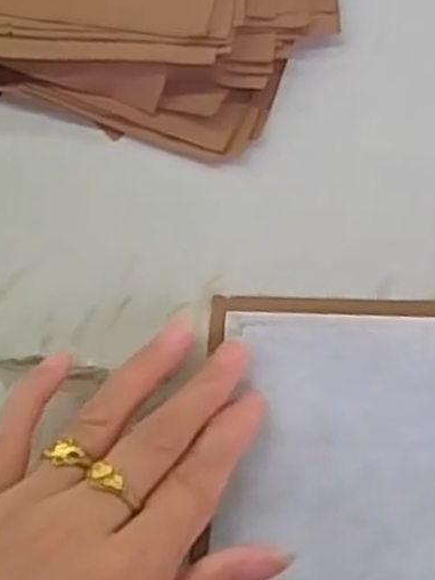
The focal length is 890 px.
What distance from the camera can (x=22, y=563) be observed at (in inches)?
10.57

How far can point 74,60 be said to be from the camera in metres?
0.358

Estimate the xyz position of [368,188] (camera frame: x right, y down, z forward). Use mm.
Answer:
(60, -40, 348)

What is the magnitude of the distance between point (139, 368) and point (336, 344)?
7.4 cm

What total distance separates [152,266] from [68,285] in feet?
0.108

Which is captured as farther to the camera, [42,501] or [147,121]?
[147,121]

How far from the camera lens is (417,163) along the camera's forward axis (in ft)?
1.143

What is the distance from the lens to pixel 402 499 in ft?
1.028

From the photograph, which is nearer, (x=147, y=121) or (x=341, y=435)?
(x=341, y=435)

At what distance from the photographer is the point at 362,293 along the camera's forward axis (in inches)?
13.32

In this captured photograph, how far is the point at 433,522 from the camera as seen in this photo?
0.308m

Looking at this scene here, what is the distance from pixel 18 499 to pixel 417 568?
133 mm

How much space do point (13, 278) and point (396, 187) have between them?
15.4cm

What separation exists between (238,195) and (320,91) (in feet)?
0.186

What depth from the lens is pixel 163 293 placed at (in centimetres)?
34.4

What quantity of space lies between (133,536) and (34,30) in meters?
0.204

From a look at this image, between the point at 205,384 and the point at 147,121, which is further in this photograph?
the point at 147,121

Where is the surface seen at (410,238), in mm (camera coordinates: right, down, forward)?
(74, -20, 341)

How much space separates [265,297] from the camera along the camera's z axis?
34.0cm

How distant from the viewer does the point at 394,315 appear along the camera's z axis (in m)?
0.329

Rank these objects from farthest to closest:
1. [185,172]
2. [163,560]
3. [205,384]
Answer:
[185,172], [205,384], [163,560]

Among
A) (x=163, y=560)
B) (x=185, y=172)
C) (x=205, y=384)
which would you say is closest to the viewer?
(x=163, y=560)

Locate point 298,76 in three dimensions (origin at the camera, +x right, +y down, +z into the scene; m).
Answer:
(0.034, -0.088, 0.364)
